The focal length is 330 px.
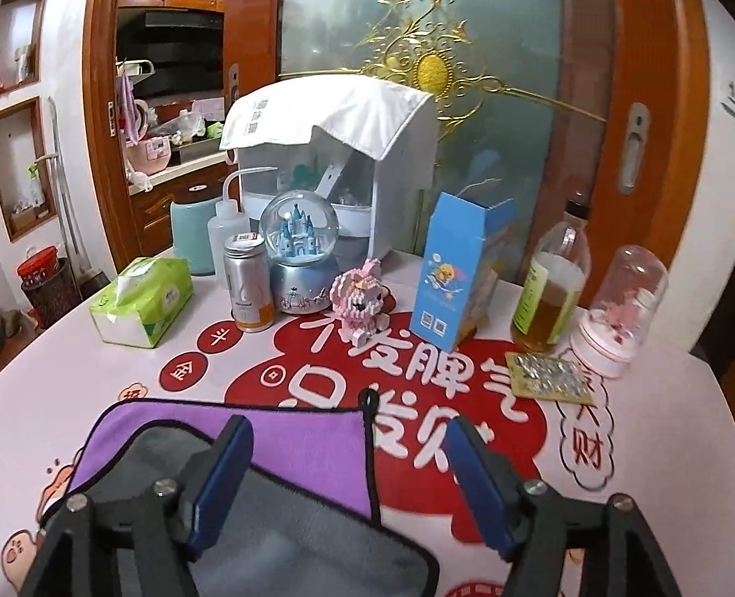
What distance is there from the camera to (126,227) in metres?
1.029

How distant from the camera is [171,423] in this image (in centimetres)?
25.4

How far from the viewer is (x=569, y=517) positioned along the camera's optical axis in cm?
6.0

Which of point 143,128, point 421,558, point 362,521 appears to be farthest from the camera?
point 143,128

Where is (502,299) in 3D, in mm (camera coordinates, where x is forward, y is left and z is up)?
(497, -214, 2)

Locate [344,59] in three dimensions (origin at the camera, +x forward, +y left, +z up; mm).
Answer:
(509, 36, 458)

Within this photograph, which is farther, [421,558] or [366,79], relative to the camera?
[366,79]

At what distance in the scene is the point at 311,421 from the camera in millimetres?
283

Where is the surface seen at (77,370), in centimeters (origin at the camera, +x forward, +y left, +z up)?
(29.7, 37.3, -8.2)

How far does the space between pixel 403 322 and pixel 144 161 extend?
4.313 feet

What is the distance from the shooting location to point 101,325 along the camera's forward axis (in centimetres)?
32.7

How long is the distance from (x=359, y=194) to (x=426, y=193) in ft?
0.633

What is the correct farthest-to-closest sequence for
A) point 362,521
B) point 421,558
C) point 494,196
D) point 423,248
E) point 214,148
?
point 214,148 → point 423,248 → point 494,196 → point 362,521 → point 421,558

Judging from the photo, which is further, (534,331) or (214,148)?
(214,148)

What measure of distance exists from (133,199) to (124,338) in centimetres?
105.8

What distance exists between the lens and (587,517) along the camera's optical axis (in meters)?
0.060

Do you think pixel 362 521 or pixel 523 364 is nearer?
pixel 362 521

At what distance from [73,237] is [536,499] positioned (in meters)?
1.774

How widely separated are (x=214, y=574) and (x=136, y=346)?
0.301m

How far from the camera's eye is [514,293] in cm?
51.3

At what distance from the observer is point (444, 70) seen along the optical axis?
17.53 inches

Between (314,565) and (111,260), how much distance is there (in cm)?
141.9

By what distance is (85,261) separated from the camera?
1172 millimetres
